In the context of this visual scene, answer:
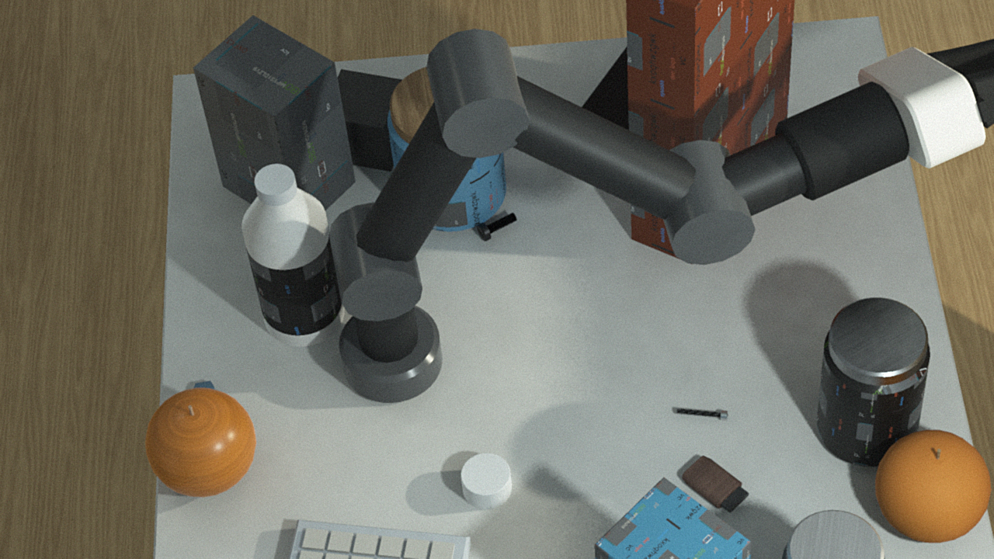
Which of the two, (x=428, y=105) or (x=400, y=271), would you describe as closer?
(x=400, y=271)

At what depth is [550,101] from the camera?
152.5 centimetres

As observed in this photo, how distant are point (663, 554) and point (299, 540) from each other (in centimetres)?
30.1

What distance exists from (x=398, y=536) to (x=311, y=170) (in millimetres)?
328

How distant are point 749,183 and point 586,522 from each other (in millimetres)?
290

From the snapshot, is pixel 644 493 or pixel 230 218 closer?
pixel 644 493

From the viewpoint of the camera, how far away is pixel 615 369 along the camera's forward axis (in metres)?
1.74

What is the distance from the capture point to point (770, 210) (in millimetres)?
1826

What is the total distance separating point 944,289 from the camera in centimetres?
260.3

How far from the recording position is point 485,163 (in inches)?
70.02

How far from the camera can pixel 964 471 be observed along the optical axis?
5.195ft

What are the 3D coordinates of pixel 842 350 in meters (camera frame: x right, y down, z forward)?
(0.245, 0.050, 1.591)

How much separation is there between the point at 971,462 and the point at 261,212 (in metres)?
0.55

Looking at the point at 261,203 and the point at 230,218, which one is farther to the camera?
the point at 230,218

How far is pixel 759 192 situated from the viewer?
1.56 metres

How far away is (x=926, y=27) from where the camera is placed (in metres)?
2.85

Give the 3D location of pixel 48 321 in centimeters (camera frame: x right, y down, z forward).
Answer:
(-53.2, 4.9, 265.5)

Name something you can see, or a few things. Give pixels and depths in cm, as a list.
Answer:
- bottle (292, 260): 168.5 cm
- jar (872, 379): 158.2 cm
